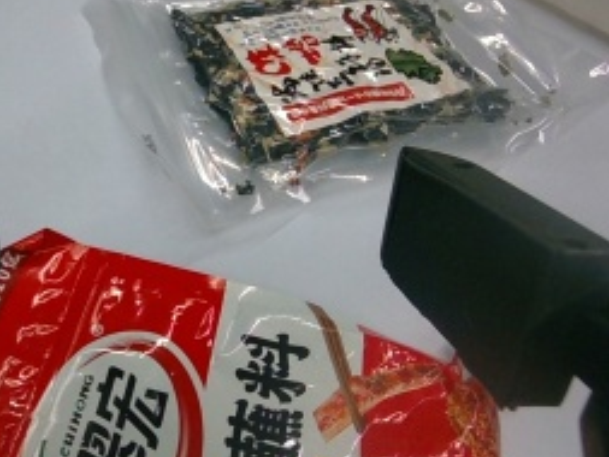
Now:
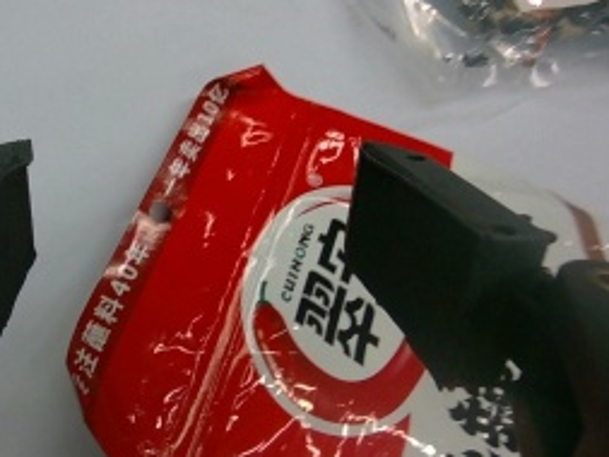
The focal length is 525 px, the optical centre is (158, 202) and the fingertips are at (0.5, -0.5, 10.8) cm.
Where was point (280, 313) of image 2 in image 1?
out of view
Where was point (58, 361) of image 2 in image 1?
out of view
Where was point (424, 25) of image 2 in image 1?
[202, 162]
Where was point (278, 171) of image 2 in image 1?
[65, 326]
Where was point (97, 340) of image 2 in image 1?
out of view
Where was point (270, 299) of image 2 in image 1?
out of view
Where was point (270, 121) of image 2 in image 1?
[61, 276]
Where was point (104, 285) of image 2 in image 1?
out of view
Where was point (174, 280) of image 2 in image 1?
out of view
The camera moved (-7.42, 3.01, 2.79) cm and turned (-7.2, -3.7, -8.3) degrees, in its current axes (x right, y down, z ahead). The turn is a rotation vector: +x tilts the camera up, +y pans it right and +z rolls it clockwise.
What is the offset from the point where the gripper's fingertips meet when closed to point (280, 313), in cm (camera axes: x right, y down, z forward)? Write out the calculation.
Match in image 1: out of view, so can't triangulate
Depth ≈ 16.8 cm
Right of the camera = (x - centre x) × depth / focal length = (280 - 158) × 16.8 / 525 = 3.9 cm
Down from the camera = (y - centre y) × depth / focal length = (313 - 202) × 16.8 / 525 = 3.6 cm
From the fingertips = (right, down, depth) - fingertips = (3.9, 3.6, 16.8) - (0.5, -0.5, 10.8) = (3.4, 4.1, 6.0) cm
Between the fingers? no
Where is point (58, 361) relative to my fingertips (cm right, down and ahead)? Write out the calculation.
Match in image 1: out of view, so can't triangulate
Depth ≈ 16.0 cm
Right of the camera = (x - centre x) × depth / focal length = (58 - 158) × 16.0 / 525 = -3.0 cm
Down from the camera = (y - centre y) × depth / focal length = (361 - 202) × 16.0 / 525 = 4.8 cm
From the fingertips = (right, down, depth) - fingertips = (-3.0, 4.8, 16.0) - (0.5, -0.5, 10.8) = (-3.5, 5.3, 5.2) cm
Between the fingers? no
